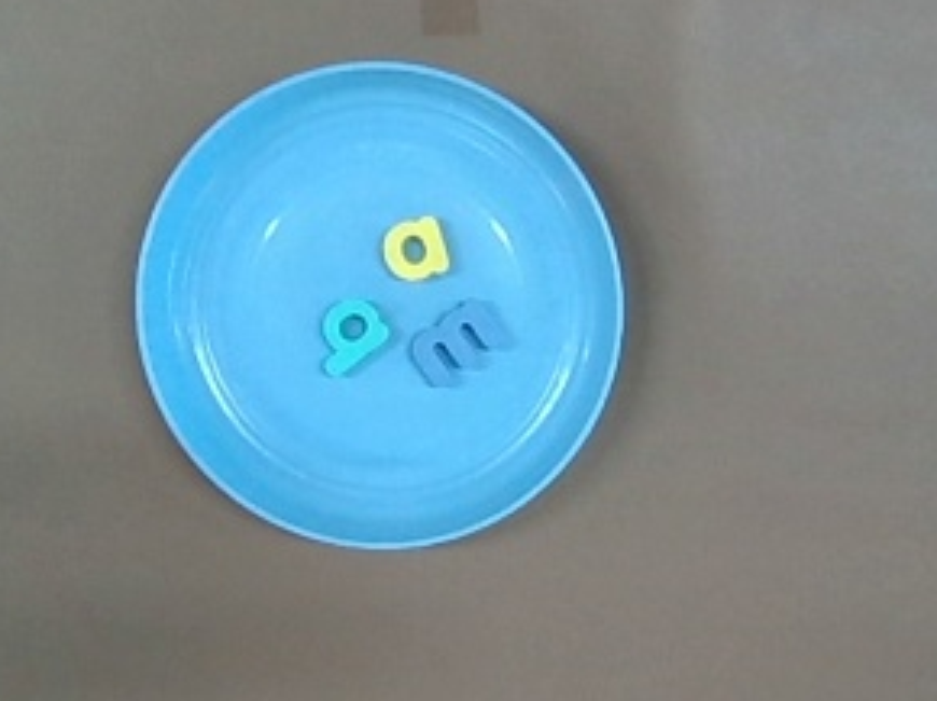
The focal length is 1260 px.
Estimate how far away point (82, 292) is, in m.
0.530
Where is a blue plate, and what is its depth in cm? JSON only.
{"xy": [240, 431], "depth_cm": 53.2}
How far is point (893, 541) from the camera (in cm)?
55.3
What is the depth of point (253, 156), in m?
0.510
